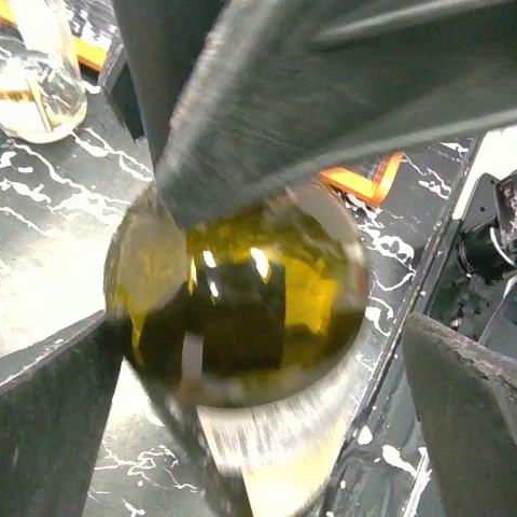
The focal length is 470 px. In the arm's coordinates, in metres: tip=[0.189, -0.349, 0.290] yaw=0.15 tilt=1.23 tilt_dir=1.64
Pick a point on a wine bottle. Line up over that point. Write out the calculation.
Wine bottle: at (237, 293)
Going straight down, the gripper lands at: (260, 318)
Offset right in the picture ≈ -0.014 m
Offset up in the picture ≈ -0.005 m (measured in the arm's xy plane; from this camera angle, the point appears above the landing spot)
Picture right, in the arm's axes = (cos(yaw), sin(yaw)) = (cos(0.15), sin(0.15)) = (0.989, 0.149)
Picture up, in the arm's axes = (-sin(yaw), cos(yaw)) = (-0.149, 0.989)
Move = offset right × picture right + offset up × picture up = -0.014 × (0.989, 0.149) + (-0.005) × (-0.149, 0.989) = (-0.013, -0.007) m
Target = tip + move = (0.189, -0.349) + (-0.013, -0.007) = (0.176, -0.356) m
Length of the move = √((-0.013)² + (-0.007)²) = 0.015 m
Lined up to begin with (within 0.02 m)? 0.015 < 0.02, so yes
